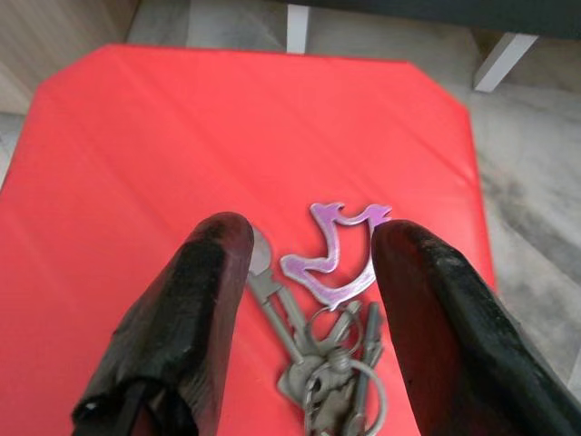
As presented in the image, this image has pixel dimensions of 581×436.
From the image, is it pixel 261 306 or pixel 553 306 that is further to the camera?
pixel 553 306

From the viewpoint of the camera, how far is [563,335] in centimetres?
62.0

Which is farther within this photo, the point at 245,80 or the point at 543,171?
the point at 543,171

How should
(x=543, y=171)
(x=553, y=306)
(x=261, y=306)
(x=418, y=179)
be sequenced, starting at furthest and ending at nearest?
1. (x=543, y=171)
2. (x=553, y=306)
3. (x=418, y=179)
4. (x=261, y=306)

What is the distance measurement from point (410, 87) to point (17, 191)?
21.6 cm

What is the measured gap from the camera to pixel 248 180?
0.19 meters

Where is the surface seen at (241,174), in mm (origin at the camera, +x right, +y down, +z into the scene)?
(-25, -20, 188)

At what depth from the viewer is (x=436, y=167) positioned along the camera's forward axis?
19.4cm

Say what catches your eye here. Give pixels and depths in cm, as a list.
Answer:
- purple clip (333, 257): 17.3 cm

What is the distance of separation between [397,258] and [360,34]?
89.5 centimetres

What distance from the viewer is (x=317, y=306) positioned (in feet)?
0.54

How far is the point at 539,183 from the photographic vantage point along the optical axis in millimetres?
732

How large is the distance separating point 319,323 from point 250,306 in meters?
0.03

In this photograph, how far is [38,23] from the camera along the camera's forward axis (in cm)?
54.3

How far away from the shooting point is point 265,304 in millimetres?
164

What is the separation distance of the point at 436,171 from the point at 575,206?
70.7cm

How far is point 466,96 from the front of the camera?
0.81 m

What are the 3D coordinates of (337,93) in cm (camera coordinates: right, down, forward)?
(2.7, -6.8, 20.8)
